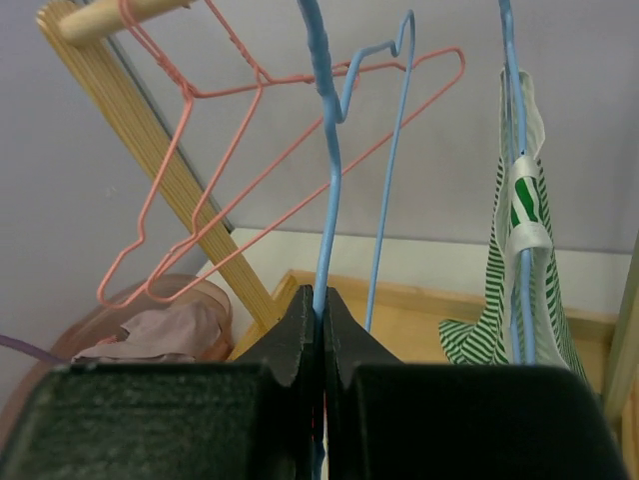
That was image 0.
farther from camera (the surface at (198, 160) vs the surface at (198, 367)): the surface at (198, 160)
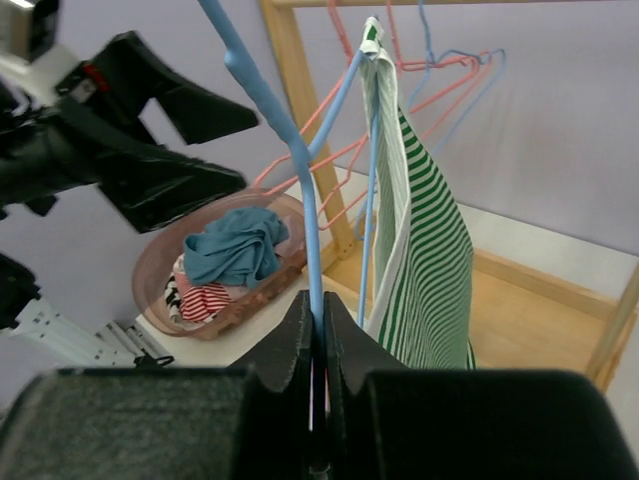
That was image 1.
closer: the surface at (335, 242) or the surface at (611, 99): the surface at (611, 99)
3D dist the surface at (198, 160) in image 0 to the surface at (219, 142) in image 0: 113 millimetres
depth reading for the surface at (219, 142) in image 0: 880 millimetres
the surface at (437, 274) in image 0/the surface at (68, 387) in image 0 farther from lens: the surface at (437, 274) in image 0
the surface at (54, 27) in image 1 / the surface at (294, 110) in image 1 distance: 425 millimetres
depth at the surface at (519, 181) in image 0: 184 millimetres
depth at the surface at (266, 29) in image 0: 633 millimetres
